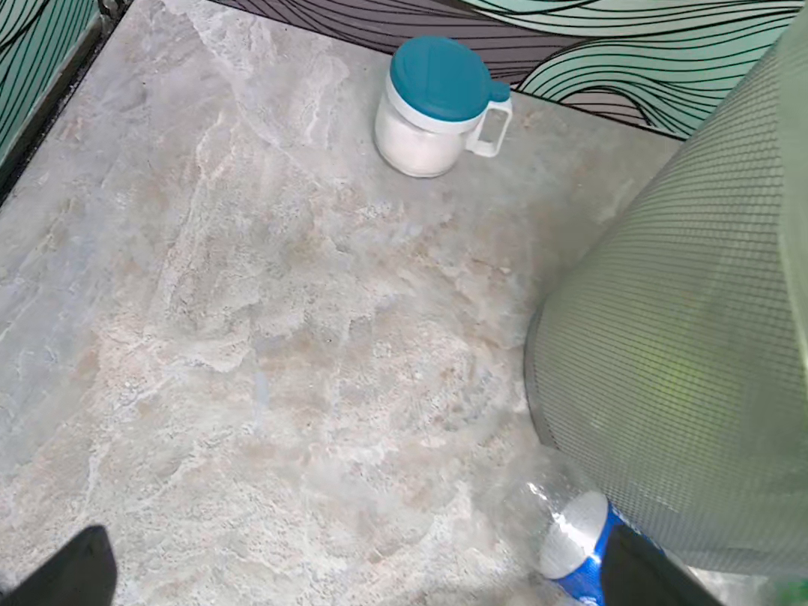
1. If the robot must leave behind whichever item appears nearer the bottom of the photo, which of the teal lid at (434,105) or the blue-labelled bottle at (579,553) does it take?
the teal lid
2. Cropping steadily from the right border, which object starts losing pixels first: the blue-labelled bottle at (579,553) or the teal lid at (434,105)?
the blue-labelled bottle
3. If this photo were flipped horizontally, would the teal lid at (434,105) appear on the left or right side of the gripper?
left
